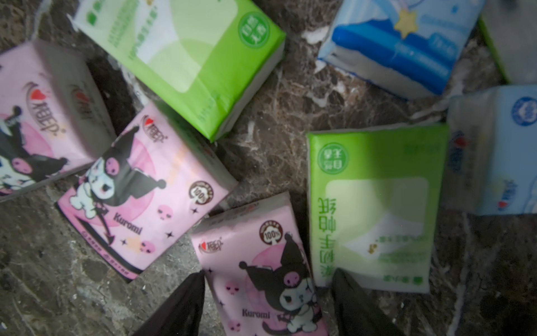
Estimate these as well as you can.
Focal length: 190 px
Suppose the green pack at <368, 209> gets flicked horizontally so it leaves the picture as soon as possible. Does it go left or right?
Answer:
right
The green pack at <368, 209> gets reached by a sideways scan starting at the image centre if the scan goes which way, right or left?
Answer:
right
